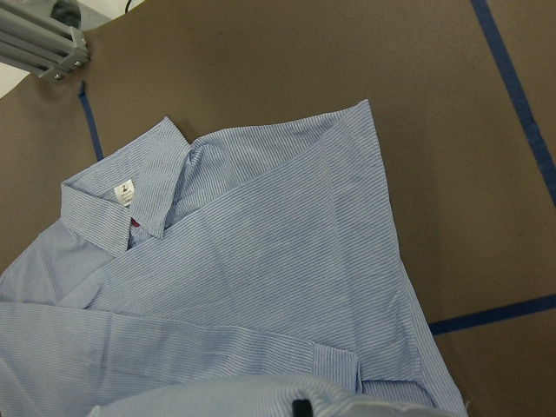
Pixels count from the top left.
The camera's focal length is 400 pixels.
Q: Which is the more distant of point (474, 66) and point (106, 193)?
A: point (106, 193)
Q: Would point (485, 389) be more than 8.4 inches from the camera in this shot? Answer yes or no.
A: yes
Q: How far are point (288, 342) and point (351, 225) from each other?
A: 4.8 inches
